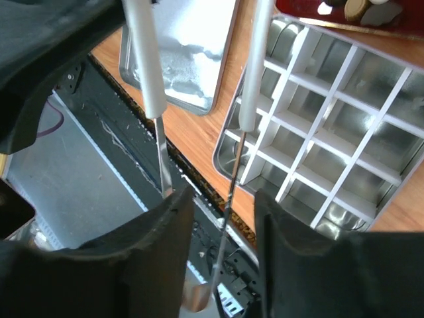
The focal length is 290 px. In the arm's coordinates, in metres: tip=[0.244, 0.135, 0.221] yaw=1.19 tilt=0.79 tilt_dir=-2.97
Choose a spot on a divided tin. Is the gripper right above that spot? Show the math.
Divided tin: at (347, 133)
Where the gripper would land: (304, 143)
Offset right in the image ≈ 0.034 m
Offset up in the image ≈ 0.007 m
Image right, in the arm's axes = (cos(yaw), sin(yaw)) = (cos(1.19), sin(1.19)) = (0.372, 0.928)
Image up, in the arm's axes = (-sin(yaw), cos(yaw)) = (-0.928, 0.372)
Move = offset right · image right + offset up · image up = 0.034 · (0.372, 0.928) + 0.007 · (-0.928, 0.372) = (0.006, 0.034) m
Target = tip + move = (0.244, 0.135) + (0.006, 0.034) = (0.250, 0.169) m
Distance to move = √(0.006² + 0.034²) = 0.035 m
Lined up (within 0.02 m)? 0.035 ≥ 0.02, so no
